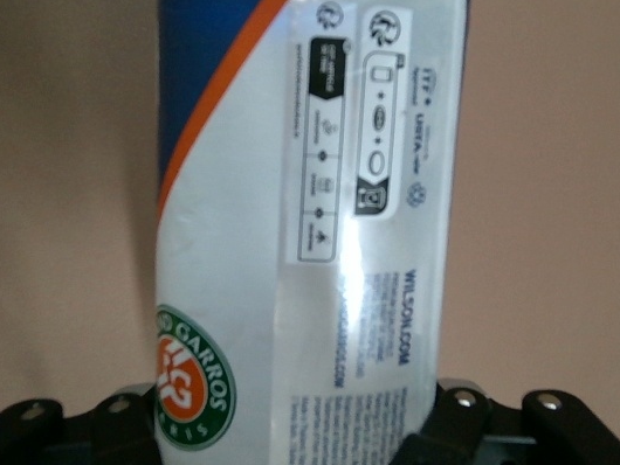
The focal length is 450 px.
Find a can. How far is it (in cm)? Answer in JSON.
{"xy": [312, 21], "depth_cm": 8.1}
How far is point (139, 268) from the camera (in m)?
0.242
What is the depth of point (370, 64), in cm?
8.3
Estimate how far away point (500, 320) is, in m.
0.309
